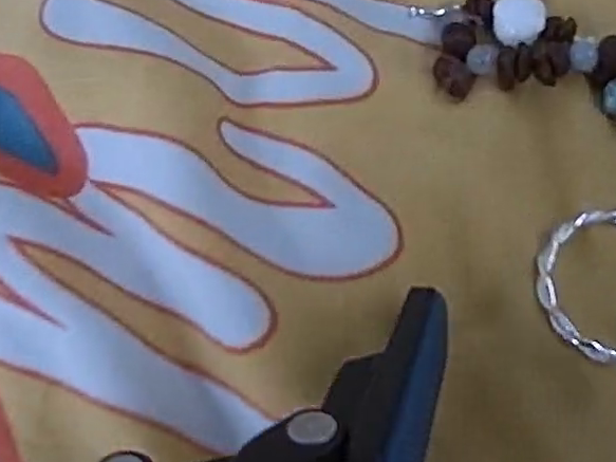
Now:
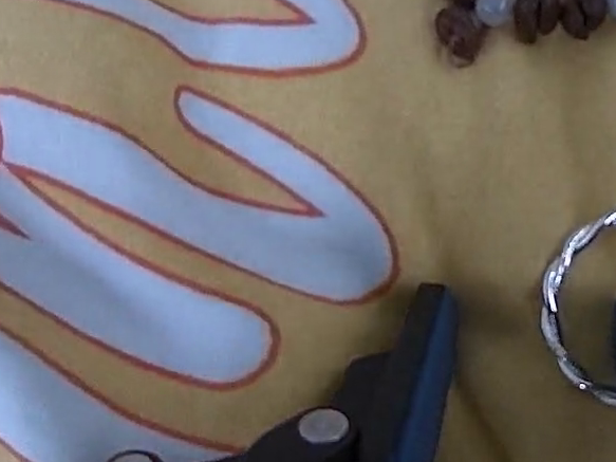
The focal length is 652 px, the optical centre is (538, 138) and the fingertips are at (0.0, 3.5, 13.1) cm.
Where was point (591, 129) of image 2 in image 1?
[558, 154]
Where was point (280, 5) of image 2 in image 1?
[307, 56]
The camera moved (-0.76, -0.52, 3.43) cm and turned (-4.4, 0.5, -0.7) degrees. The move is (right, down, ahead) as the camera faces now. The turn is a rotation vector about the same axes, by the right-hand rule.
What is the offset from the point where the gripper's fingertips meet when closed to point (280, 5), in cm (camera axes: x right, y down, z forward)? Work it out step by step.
Match in image 1: (307, 56)
Lens distortion: too large to triangulate
Estimated depth: about 11.5 cm
Right of the camera: about -4.9 cm
Down from the camera: about -2.5 cm
From the fingertips = (right, down, depth) - fingertips = (-4.9, -2.5, 11.5) - (0.0, 3.5, 13.1) = (-4.9, -6.0, -1.6) cm
If I closed now, would that point be between the fingertips? no
